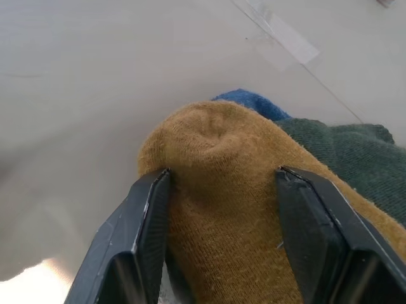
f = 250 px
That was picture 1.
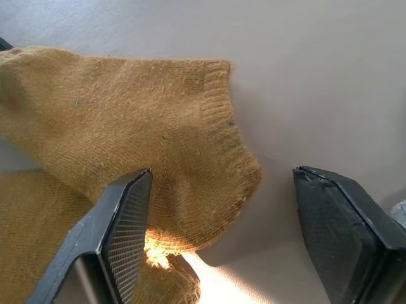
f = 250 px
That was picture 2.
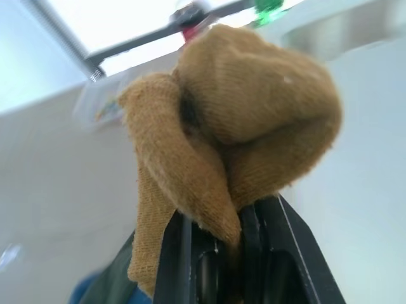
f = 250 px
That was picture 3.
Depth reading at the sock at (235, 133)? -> 0.063 meters
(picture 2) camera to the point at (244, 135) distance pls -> 0.112 meters
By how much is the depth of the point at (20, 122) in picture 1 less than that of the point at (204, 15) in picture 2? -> 0.045 meters
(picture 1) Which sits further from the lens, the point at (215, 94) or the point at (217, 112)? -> the point at (215, 94)
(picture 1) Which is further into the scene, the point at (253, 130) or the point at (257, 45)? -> the point at (257, 45)
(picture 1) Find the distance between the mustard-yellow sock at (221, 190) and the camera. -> 0.094 meters
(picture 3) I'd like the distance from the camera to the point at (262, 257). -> 0.060 meters
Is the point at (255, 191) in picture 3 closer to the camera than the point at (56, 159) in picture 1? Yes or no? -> yes
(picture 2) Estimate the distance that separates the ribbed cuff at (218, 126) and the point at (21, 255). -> 0.098 meters
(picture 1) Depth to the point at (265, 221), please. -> 0.092 meters
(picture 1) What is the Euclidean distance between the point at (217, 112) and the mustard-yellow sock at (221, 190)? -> 0.036 meters
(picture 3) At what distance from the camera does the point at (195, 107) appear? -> 0.068 meters
